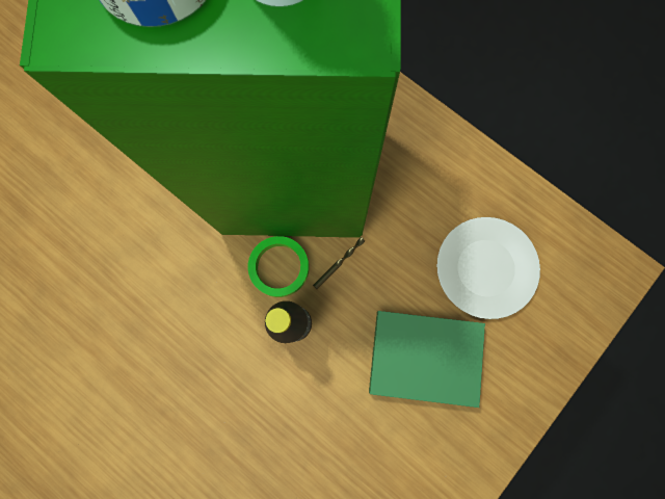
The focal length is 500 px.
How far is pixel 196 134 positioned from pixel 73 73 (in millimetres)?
114

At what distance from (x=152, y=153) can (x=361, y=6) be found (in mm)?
249

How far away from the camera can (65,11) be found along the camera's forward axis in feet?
1.092

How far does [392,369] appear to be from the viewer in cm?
79.9

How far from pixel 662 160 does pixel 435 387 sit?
4.987ft

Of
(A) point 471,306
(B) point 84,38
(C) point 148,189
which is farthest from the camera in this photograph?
(C) point 148,189

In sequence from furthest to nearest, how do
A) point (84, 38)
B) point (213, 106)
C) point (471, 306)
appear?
point (471, 306) → point (213, 106) → point (84, 38)

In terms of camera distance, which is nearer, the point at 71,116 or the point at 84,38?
the point at 84,38

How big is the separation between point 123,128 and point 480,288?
0.629 metres

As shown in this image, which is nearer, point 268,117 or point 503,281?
point 268,117

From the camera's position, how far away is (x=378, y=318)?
2.664 ft

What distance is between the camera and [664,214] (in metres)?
1.755

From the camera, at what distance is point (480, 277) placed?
33.52 inches

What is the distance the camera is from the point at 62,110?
91.6 centimetres

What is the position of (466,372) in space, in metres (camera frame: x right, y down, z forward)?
(0.213, 0.196, 0.796)

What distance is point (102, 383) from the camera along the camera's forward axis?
83.6cm

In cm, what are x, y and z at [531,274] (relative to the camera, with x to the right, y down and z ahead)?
(33.5, 4.3, 84.1)

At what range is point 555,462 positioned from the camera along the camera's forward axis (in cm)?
162.6

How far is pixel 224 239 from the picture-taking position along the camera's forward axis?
0.873 metres

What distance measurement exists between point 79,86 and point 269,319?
352 millimetres

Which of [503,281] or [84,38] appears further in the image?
[503,281]

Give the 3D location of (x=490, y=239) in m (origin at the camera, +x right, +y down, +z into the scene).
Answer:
(0.273, -0.017, 0.861)

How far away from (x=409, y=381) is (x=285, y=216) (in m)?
0.328
